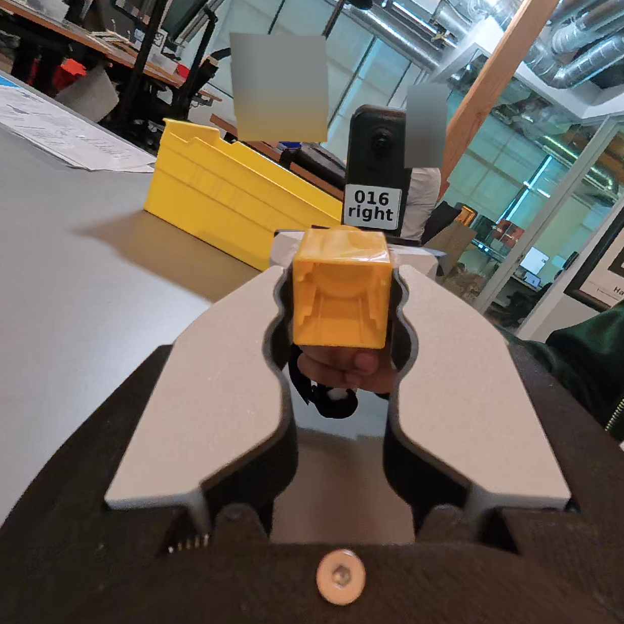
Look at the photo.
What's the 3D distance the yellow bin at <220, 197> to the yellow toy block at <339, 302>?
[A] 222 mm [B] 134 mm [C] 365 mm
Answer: [C]
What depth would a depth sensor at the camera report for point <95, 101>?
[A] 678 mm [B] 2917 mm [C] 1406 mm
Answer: [B]
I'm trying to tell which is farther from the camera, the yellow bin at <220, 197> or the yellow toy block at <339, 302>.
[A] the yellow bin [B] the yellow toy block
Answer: [A]
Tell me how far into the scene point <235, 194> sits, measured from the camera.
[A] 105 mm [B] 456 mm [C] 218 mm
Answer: [B]
